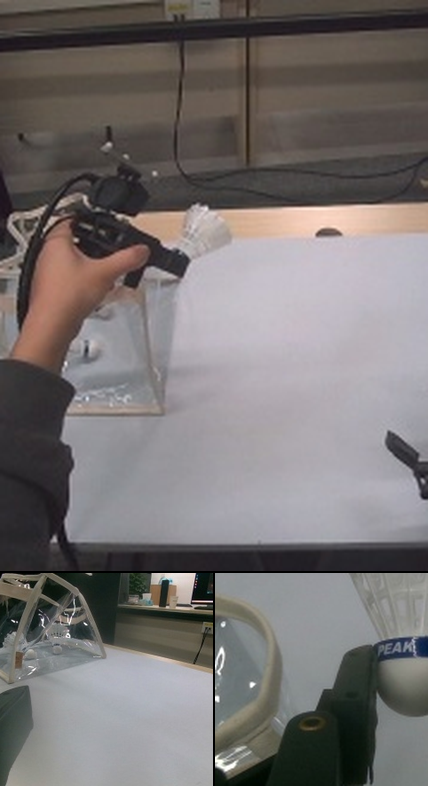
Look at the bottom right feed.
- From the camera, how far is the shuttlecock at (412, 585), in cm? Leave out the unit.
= 8.8
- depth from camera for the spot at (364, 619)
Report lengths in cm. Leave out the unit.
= 33.1
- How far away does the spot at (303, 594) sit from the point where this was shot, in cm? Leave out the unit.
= 33.5
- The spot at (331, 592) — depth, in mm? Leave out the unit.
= 336
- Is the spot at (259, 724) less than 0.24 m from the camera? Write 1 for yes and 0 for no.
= 1
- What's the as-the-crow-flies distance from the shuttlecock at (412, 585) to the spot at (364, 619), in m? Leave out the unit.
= 0.246
